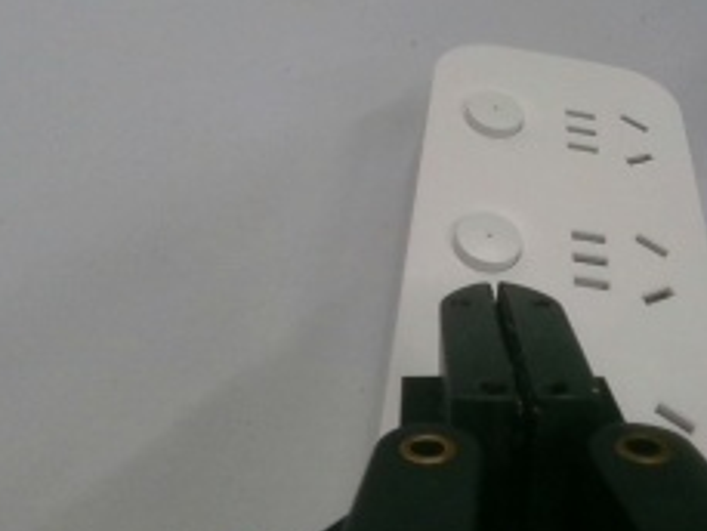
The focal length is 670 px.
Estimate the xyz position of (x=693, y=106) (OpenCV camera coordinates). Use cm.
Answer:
(11.7, -5.5, 22.2)

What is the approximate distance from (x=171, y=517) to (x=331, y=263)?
0.070m

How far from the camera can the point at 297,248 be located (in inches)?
6.88

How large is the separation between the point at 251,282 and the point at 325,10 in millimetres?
121

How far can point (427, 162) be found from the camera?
15.3 centimetres

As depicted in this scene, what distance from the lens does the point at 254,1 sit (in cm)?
24.3

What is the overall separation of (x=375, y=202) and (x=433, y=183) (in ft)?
0.129

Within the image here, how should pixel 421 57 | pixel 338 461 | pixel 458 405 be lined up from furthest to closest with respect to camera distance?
pixel 421 57, pixel 338 461, pixel 458 405

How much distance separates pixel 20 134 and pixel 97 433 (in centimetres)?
9.6

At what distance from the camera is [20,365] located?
5.94 inches

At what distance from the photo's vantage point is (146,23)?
23.1 centimetres

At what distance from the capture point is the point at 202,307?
0.162 meters

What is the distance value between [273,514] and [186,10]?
0.175 metres

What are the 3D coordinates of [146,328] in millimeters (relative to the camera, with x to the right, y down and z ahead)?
(-47, 15, 158)

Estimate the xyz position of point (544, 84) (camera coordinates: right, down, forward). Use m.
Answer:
(0.050, -0.047, 0.174)

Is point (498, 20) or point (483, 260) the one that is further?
point (498, 20)

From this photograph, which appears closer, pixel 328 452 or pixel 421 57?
pixel 328 452

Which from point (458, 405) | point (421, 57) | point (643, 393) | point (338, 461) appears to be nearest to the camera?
point (458, 405)

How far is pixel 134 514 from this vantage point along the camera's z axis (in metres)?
0.131

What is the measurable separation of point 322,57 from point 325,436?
13.4 centimetres

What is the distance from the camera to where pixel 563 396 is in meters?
0.073

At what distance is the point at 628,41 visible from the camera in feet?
0.799

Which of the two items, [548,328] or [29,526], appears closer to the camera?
[548,328]
